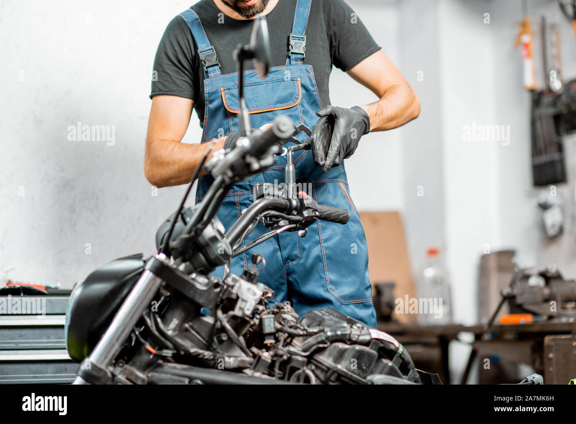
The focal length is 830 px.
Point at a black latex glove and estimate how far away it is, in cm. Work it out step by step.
Location: (337, 134)
Endpoints: (317, 164), (357, 106)
Apparent size = √((357 - 317)² + (164 - 106)²) = 70 px
True size ≈ 18.0 cm
Distance from the camera = focal length × true size / apparent size = 830 × 18.0 / 70 = 213.4 cm
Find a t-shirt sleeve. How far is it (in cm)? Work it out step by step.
Location: (174, 63)
Endpoints: (173, 95), (176, 16)
Apparent size = √((176 - 173)² + (95 - 16)²) = 79 px
True size ≈ 24.0 cm
Distance from the camera = focal length × true size / apparent size = 830 × 24.0 / 79 = 252.2 cm
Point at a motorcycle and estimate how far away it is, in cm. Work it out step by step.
Location: (241, 314)
Endpoints: (74, 381), (348, 219)
Apparent size = √((348 - 74)² + (381 - 219)²) = 318 px
True size ≈ 68.1 cm
Distance from the camera = focal length × true size / apparent size = 830 × 68.1 / 318 = 177.7 cm
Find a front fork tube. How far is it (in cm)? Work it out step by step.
Location: (123, 322)
Endpoints: (82, 383), (165, 255)
Apparent size = √((165 - 82)² + (383 - 255)²) = 153 px
True size ≈ 31.5 cm
Distance from the camera = focal length × true size / apparent size = 830 × 31.5 / 153 = 170.9 cm
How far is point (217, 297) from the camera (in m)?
1.758
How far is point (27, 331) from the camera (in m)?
2.418
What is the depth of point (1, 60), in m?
3.125
